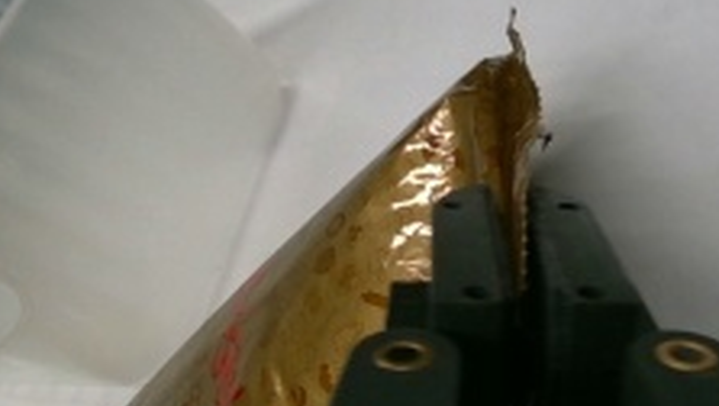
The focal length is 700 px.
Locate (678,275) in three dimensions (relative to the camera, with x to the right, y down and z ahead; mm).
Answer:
(58, 13, 121)

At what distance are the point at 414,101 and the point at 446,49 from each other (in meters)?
0.019

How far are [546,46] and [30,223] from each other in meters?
0.143

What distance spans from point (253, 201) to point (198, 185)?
0.023 metres

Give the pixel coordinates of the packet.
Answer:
[314, 301]

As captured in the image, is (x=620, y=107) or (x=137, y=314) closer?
(x=620, y=107)

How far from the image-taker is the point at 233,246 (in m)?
0.242

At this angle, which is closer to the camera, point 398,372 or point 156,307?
point 398,372

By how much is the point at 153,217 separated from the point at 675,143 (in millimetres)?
153

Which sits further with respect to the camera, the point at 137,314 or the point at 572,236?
the point at 137,314

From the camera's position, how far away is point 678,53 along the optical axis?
0.475 feet

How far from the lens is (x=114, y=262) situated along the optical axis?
21.0 cm

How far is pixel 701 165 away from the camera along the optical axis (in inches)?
5.03

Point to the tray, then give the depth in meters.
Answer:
(88, 156), 0.209 meters

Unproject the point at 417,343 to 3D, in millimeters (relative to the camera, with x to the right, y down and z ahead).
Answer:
(6, 15, 73)

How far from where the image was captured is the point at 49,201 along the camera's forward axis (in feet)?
0.655

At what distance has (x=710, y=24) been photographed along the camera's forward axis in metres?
0.142

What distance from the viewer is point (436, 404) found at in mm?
63

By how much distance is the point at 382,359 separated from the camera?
7.1 cm
